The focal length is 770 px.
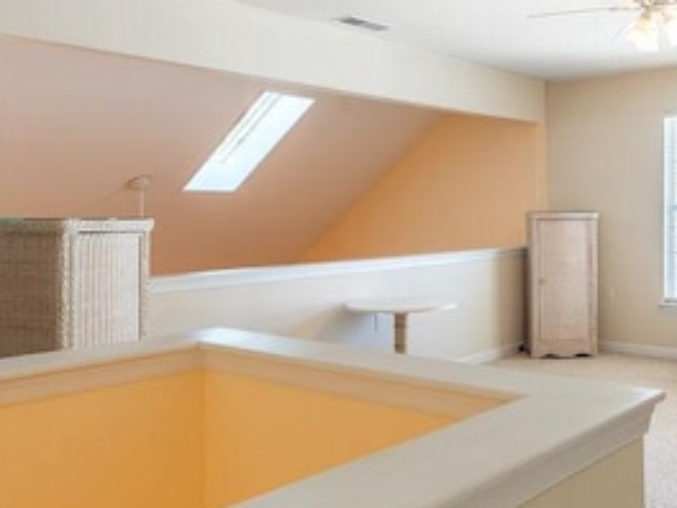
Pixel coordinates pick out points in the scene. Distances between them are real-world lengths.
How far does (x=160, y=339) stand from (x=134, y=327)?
132cm

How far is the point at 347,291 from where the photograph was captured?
490 centimetres

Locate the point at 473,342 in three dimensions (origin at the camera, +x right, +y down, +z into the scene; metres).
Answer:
(1.01, 0.65, 5.68)

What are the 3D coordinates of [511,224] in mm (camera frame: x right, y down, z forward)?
(1493, -250, 6476)

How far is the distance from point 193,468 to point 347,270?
3.04 meters

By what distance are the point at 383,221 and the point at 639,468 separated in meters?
6.21

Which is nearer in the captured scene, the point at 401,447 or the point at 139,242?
the point at 401,447

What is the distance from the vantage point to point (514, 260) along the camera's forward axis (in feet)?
19.6

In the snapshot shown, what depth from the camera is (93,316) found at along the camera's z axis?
3.06 metres

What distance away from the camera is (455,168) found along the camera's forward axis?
22.4 feet

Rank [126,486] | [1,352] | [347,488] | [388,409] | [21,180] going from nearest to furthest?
[347,488] < [388,409] < [126,486] < [1,352] < [21,180]

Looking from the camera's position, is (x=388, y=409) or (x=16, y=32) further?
(x=16, y=32)

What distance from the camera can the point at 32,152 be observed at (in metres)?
5.03

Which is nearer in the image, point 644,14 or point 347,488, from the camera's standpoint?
point 347,488

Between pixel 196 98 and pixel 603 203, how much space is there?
123 inches

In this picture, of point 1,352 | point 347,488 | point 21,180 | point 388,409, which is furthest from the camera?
point 21,180

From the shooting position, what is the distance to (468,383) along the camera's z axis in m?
1.38

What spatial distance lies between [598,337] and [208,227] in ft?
10.5

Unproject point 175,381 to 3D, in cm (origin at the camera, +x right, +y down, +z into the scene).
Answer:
(-34, 28, 189)

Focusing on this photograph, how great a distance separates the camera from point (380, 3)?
3.98 metres

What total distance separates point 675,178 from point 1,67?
4367mm

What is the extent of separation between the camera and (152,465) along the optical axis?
6.11 ft

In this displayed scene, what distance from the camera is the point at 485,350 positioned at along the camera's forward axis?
579cm
